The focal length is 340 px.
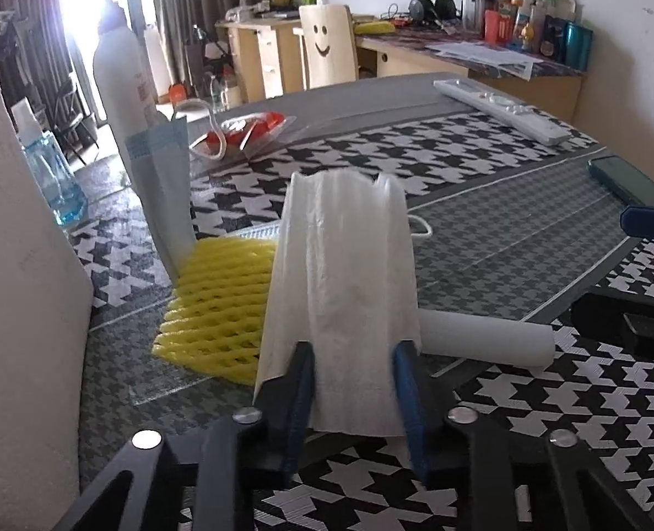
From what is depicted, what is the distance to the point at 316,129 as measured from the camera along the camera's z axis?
12.57 inches

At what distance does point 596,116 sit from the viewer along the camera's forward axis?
0.726 meters

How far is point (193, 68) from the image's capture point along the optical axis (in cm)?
252.2

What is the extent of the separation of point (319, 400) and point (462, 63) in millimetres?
678

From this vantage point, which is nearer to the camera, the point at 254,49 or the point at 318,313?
the point at 318,313

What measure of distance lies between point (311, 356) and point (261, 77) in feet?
8.480

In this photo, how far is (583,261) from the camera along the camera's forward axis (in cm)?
17.3

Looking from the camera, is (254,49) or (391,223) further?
(254,49)

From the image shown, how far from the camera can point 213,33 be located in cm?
265.0

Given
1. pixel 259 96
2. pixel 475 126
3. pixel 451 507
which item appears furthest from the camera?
pixel 259 96

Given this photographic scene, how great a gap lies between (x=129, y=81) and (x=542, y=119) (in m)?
0.397

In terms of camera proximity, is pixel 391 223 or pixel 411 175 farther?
pixel 411 175

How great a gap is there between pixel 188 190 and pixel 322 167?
11.8 cm

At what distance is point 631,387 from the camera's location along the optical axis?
11.1 centimetres

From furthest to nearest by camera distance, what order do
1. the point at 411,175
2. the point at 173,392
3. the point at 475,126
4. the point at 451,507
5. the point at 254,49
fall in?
the point at 254,49, the point at 475,126, the point at 411,175, the point at 173,392, the point at 451,507

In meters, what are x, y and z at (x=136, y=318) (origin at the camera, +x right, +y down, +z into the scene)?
(-0.111, 0.030, 0.173)

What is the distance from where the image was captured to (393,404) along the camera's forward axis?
109 mm

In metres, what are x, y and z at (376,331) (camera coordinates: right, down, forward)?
(0.018, 0.024, 0.120)

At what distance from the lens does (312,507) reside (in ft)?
0.339

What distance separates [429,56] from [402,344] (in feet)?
2.308

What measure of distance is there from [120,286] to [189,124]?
0.267 meters

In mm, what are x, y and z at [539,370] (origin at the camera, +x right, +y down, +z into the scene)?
(98, 50, 130)

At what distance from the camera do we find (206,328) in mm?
145
